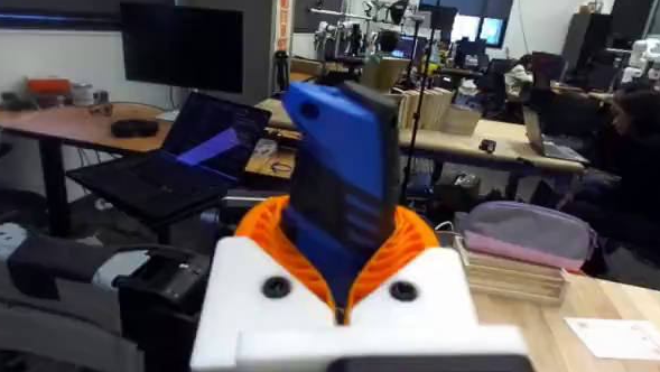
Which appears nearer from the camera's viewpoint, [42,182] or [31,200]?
[31,200]

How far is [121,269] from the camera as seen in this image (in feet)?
1.208

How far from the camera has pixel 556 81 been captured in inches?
215.46

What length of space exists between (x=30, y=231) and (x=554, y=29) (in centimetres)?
704.9

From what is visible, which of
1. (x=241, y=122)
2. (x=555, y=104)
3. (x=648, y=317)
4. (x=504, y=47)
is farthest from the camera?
(x=504, y=47)

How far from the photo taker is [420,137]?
2254 millimetres

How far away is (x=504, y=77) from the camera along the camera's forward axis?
5.408 m

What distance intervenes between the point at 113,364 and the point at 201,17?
1.612 m

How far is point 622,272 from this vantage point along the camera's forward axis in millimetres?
2144

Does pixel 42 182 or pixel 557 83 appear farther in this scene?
pixel 557 83

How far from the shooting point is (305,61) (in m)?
4.233

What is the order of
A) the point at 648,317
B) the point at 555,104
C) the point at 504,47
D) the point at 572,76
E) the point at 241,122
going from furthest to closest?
1. the point at 504,47
2. the point at 572,76
3. the point at 555,104
4. the point at 241,122
5. the point at 648,317

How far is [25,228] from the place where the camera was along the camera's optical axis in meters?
0.417

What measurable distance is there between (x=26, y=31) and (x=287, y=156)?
1.343m

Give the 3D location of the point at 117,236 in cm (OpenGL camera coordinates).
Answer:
(-112.7, -27.0, -217.8)

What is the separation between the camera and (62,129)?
1.559 m

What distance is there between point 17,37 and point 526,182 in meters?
3.076

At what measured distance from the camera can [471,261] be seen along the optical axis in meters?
0.762

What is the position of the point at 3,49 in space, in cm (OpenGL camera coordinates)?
(-138.6, 58.0, -172.6)

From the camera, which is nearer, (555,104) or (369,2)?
(555,104)

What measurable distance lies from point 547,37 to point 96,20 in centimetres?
609.1

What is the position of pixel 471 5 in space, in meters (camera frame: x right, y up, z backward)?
(2.126, 2.731, -6.086)

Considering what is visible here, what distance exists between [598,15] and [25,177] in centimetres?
663.9
